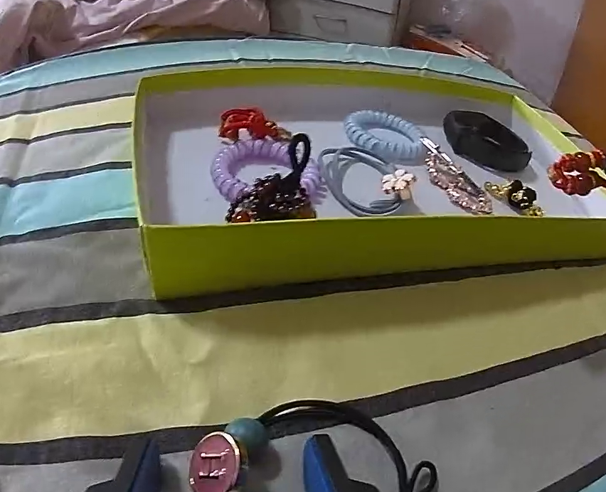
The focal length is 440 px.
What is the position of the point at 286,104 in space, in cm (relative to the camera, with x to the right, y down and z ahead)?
(-0.8, -9.2, 27.2)

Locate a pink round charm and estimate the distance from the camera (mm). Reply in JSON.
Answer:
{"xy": [217, 468], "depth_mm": 102}

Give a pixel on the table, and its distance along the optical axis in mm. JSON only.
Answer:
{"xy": [68, 376], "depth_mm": 123}

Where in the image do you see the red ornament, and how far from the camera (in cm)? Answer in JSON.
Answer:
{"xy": [573, 173], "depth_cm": 13.9}

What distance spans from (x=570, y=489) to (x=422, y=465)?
6.4cm

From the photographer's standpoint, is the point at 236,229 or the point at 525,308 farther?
the point at 525,308

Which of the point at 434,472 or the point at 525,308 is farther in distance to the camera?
the point at 525,308

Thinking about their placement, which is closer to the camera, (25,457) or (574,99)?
(25,457)

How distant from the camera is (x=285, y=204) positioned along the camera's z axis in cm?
17.0

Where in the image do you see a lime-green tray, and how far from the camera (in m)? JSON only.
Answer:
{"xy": [381, 252], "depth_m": 0.165}

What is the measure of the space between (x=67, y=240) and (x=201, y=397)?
9.6 cm

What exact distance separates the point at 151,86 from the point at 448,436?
23.5 centimetres

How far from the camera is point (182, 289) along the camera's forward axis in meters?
0.152

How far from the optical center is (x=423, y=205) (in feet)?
0.723

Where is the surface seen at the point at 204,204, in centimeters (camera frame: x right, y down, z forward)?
(-4.4, -2.0, 19.6)

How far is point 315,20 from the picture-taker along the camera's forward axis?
1223 mm

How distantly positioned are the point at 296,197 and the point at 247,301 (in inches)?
1.84

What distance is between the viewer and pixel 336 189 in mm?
211

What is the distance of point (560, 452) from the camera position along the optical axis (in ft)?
0.429

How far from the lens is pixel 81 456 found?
0.105 meters

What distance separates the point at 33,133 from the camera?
0.240 metres
